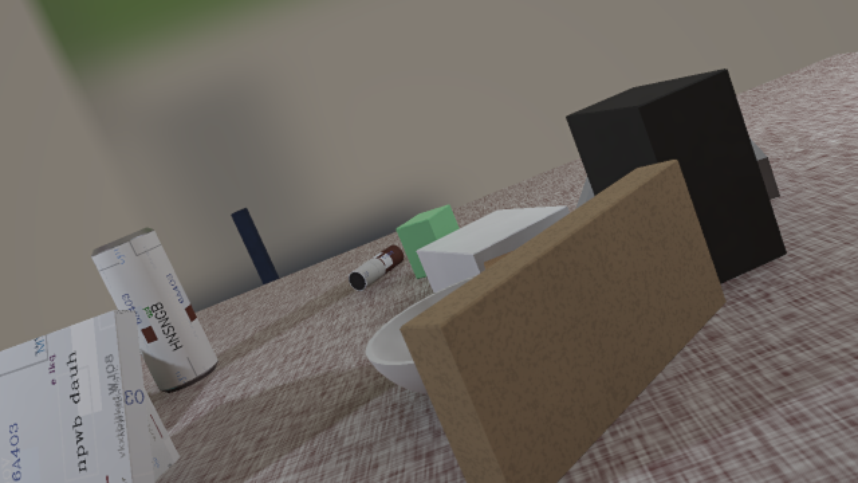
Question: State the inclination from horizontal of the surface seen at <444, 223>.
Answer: About 90°

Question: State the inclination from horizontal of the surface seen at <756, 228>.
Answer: About 90°

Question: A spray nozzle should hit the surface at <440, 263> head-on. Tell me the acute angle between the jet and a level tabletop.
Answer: About 0°

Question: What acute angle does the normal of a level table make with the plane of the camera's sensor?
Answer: About 10°

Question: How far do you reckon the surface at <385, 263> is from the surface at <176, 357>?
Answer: About 21.5 centimetres

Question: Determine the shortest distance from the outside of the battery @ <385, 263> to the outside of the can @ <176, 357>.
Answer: About 14.0 centimetres

